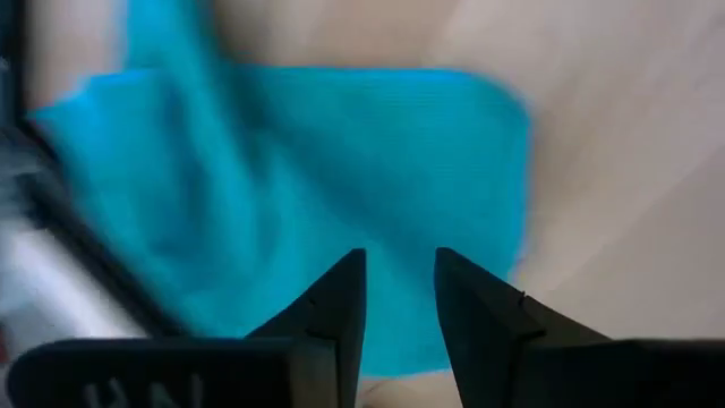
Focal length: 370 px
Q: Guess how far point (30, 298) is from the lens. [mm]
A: 378 mm.
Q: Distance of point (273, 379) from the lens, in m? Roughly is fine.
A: 0.04 m.
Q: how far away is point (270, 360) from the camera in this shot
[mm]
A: 35 mm.
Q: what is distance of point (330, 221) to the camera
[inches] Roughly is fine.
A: 6 in.
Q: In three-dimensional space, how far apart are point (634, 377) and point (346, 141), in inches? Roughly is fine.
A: 5 in.
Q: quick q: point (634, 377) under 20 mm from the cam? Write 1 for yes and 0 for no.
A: 0
